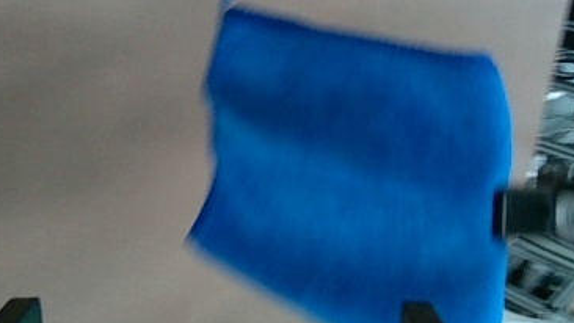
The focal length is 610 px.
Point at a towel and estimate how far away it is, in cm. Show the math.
Location: (364, 148)
Edge pixels: (215, 159), (490, 215)
Size in the image = sqrt((490 - 215)^2 + (215 - 159)^2) = 281 px
Real size: about 14.3 cm
Distance = focal length * real size / size in the image = 610 * 14.3 / 281 = 31.0 cm
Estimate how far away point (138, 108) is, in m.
0.609
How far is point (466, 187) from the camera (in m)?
0.285
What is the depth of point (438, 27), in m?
1.003
